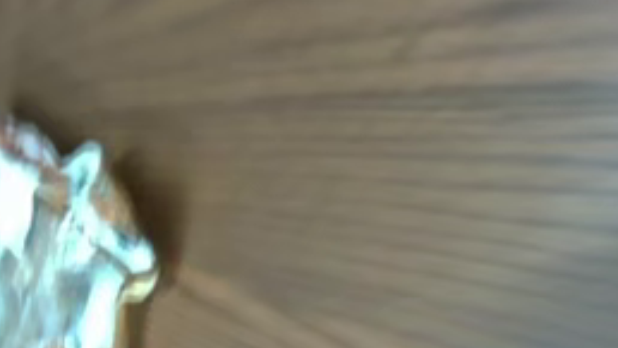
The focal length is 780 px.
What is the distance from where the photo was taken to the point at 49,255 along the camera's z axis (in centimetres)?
35.8

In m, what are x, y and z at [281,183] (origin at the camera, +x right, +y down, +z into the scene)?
(-0.011, 0.004, 0.310)

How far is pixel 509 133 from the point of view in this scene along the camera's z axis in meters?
0.254

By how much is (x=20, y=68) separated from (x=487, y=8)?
26.6cm

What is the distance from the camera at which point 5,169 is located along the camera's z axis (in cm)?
37.3

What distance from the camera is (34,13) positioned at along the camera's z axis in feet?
1.343

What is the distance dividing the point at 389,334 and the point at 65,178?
0.561ft

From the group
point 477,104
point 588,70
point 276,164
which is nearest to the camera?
point 588,70

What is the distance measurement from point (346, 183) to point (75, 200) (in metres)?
0.133

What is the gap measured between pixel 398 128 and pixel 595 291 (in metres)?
0.084

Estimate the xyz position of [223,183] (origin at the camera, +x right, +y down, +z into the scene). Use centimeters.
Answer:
(-3.6, 0.4, 32.9)

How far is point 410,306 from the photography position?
0.903 feet

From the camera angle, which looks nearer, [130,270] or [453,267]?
[453,267]

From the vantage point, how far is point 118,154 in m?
0.371

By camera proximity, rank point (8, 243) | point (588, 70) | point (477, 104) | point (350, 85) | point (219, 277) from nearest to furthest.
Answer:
1. point (588, 70)
2. point (477, 104)
3. point (350, 85)
4. point (219, 277)
5. point (8, 243)

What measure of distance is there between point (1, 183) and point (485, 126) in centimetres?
23.8

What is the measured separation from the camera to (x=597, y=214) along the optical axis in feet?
0.781

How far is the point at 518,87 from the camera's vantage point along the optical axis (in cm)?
25.3

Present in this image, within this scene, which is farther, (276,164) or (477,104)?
(276,164)

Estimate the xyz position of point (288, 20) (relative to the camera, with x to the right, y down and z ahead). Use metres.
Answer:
(-0.009, -0.058, 0.307)

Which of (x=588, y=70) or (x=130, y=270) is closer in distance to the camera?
(x=588, y=70)

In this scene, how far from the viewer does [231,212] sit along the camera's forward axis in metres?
0.327

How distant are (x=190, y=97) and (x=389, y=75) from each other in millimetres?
99
